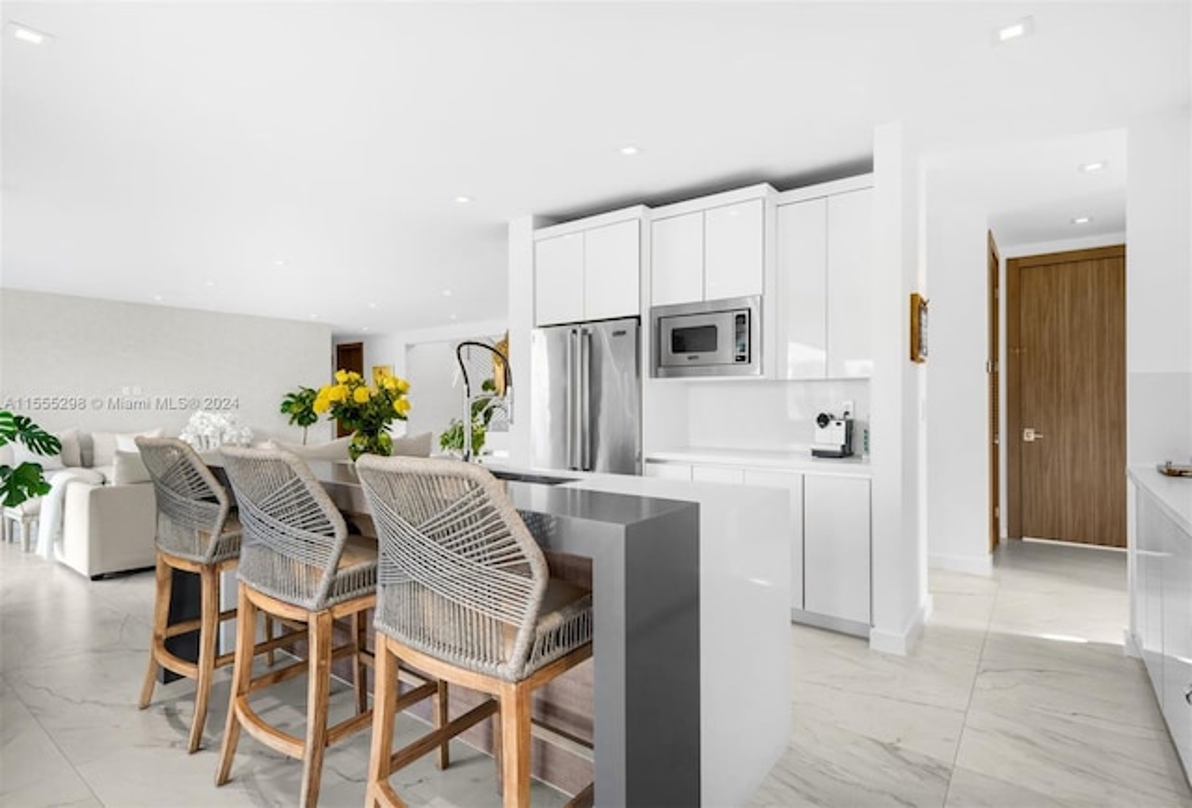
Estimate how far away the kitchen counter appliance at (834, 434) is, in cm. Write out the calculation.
Endpoints: (829, 412), (829, 458)
Real size: about 24.9 cm
Size in the image = 458 - 412 = 46 px
Focal length: about 660 px
Distance from the camera = focal length * real size / size in the image = 660 * 24.9 / 46 = 357.3 cm
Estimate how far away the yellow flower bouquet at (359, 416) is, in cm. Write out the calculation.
Endpoints: (313, 409), (410, 409)
Real size: about 32.1 cm
Size in the image = 410 - 313 = 97 px
Distance from the camera = focal length * real size / size in the image = 660 * 32.1 / 97 = 218.4 cm
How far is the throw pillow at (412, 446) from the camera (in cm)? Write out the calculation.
Endpoints: (392, 444), (432, 444)
Real size: about 26.3 cm
Size in the image = 432 - 392 = 40 px
Distance from the camera = focal length * real size / size in the image = 660 * 26.3 / 40 = 433.9 cm
